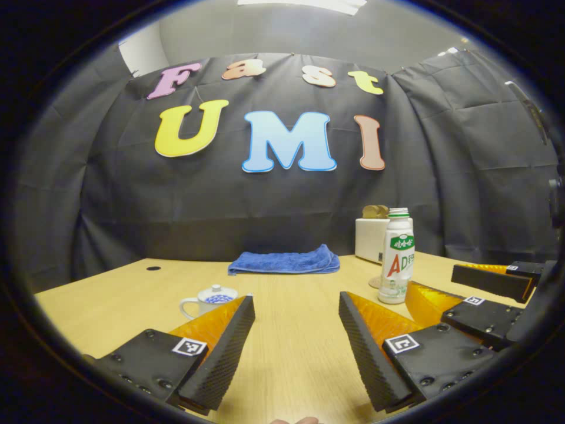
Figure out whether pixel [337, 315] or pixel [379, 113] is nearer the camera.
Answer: pixel [337, 315]
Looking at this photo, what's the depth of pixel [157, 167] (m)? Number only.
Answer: 0.707
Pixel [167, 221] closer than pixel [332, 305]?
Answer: no
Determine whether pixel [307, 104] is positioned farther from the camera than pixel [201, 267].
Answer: yes
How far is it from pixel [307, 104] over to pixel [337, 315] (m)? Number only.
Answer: 0.952
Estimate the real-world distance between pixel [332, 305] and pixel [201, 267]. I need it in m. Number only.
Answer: 0.525
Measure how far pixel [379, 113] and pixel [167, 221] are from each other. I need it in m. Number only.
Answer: 1.219
